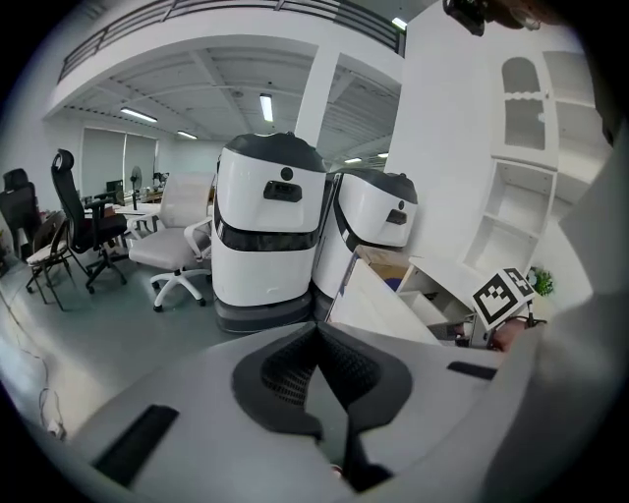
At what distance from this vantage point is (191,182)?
2.795ft

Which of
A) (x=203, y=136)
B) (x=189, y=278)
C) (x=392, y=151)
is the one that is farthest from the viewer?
(x=203, y=136)

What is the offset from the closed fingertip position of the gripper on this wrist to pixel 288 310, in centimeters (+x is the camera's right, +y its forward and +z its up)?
(-16.8, 75.1, -31.3)

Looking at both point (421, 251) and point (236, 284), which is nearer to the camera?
point (236, 284)

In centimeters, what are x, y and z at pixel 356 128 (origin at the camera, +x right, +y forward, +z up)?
(95.7, 279.2, 283.9)

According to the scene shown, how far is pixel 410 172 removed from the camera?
1.051 metres

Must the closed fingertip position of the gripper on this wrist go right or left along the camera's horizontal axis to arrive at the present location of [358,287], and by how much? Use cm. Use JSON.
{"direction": "right", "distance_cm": 9.7}

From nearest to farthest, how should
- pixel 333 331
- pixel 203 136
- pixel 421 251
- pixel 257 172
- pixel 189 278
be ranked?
pixel 333 331, pixel 257 172, pixel 421 251, pixel 189 278, pixel 203 136

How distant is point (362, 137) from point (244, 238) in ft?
13.580

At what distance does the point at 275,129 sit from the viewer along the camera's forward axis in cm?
356.7

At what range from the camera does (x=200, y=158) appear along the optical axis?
3992mm

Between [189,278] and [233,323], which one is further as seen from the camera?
[189,278]

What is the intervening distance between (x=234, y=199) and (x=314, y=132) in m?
1.050

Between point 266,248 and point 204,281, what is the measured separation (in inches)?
35.02

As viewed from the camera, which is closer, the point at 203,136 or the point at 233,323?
the point at 233,323

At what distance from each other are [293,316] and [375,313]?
2.394 feet

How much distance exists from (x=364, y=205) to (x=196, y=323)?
1.241 m

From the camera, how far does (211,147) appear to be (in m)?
4.019

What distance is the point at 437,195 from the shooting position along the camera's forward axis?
2.702 feet

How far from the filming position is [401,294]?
1.443 ft

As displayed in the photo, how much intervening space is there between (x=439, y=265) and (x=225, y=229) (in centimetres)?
84.2

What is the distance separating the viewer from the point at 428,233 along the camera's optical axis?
2.940 ft

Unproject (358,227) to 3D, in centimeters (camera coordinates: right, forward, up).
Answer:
(23.7, 78.8, 12.8)

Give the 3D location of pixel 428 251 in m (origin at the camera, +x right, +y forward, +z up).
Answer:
(0.796, 0.889, -0.008)

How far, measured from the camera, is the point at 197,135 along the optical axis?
11.636 ft

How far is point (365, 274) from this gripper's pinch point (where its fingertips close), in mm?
242

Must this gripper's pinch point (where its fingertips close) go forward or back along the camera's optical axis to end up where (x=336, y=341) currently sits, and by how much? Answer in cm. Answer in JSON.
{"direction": "back", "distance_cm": 2.5}
